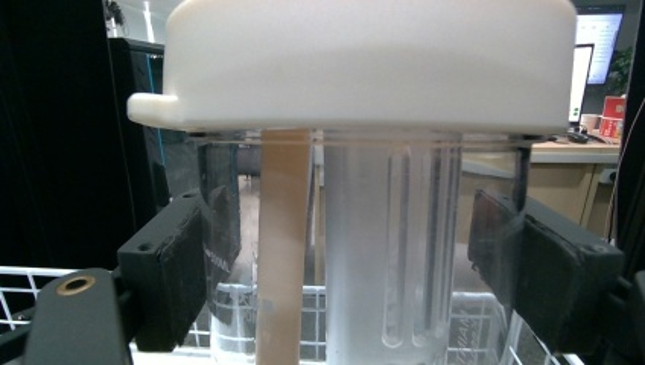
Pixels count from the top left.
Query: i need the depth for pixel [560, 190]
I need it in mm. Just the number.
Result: 1472
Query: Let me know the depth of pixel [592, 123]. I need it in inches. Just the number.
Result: 68
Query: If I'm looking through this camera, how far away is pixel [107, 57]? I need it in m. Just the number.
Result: 1.16
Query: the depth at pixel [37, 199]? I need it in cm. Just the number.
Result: 110
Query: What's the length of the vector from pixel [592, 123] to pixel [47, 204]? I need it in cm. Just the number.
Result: 248
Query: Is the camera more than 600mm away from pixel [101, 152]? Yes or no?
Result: Yes
